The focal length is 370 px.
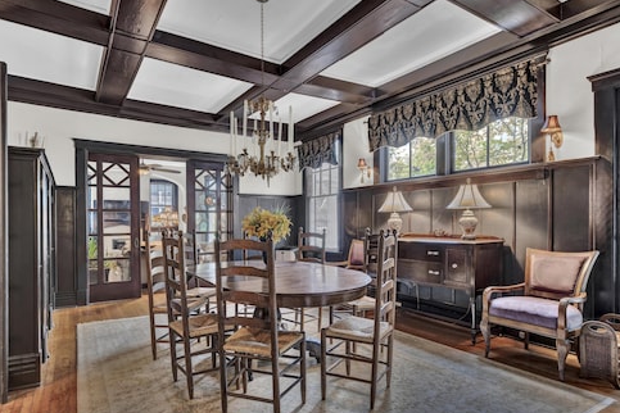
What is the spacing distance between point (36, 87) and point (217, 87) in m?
2.27

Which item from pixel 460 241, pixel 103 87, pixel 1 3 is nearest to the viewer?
pixel 1 3

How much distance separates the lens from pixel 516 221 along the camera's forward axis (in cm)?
378

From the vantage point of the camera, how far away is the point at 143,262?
609cm

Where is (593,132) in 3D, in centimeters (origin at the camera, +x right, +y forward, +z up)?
(241, 328, 62)

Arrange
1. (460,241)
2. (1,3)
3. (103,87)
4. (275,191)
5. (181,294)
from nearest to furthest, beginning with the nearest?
(181,294), (1,3), (460,241), (103,87), (275,191)

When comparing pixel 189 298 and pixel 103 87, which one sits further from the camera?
pixel 103 87

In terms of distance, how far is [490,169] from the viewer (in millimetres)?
4066

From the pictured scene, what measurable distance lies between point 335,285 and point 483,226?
2397 millimetres

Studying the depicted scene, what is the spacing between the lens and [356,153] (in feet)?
19.3

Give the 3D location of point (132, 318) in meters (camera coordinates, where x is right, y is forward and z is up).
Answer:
(-2.14, 4.36, -1.36)

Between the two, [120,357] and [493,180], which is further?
[493,180]

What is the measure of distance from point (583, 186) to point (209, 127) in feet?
17.2

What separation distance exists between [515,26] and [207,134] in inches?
186

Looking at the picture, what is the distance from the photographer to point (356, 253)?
5.20m

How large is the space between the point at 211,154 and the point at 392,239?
4.60 m

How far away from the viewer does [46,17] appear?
3.08 metres

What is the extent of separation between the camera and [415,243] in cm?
422

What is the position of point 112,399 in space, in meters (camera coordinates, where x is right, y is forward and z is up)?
(-1.30, 2.33, -1.27)

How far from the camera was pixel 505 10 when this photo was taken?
308 cm

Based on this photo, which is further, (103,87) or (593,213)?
(103,87)

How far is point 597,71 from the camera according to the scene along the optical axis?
326 cm

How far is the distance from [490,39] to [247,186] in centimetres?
438
